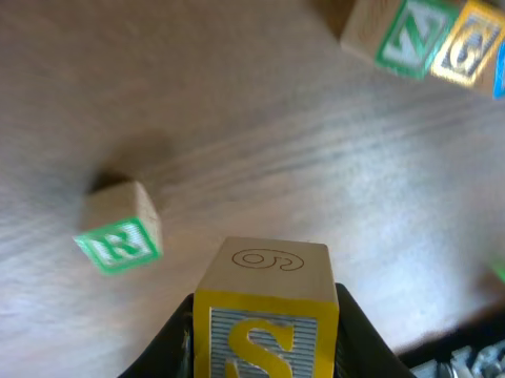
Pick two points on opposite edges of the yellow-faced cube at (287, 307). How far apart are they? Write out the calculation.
Real span ~ 3.1 cm
Edges: (194, 307), (338, 307)
Span in the image = 338 - 194 = 144 px
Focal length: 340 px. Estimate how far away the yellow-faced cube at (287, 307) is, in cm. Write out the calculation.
Distance from the camera = focal length * real span / span in the image = 340 * 3.1 / 144 = 7.3 cm
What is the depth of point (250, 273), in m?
0.081
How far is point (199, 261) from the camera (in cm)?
22.5
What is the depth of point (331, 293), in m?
0.074
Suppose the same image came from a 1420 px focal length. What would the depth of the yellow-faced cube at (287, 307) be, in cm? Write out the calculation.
Distance from the camera = focal length * real span / span in the image = 1420 * 3.1 / 144 = 30.6 cm
